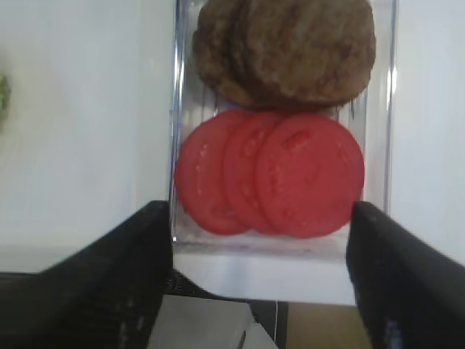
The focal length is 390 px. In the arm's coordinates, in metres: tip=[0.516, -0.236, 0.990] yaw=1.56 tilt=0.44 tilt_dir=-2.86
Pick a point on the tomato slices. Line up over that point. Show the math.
Tomato slices: at (270, 173)
Spot straight below the gripper: (286, 198)
Offset right in the image ≈ -0.010 m
Offset up in the image ≈ 0.016 m
Image right, in the arm's axes = (cos(yaw), sin(yaw)) = (cos(1.56), sin(1.56)) = (0.011, 1.000)
Image up, in the arm's axes = (-sin(yaw), cos(yaw)) = (-1.000, 0.011)
Move = offset right × image right + offset up × image up = -0.010 × (0.011, 1.000) + 0.016 × (-1.000, 0.011) = (-0.016, -0.010) m
New position = tip + move = (0.516, -0.236) + (-0.016, -0.010) = (0.500, -0.246) m
Distance to move = √((-0.016)² + (-0.010)²) = 0.019 m
Lined up before moving (within 0.02 m)? 0.019 < 0.02, so yes
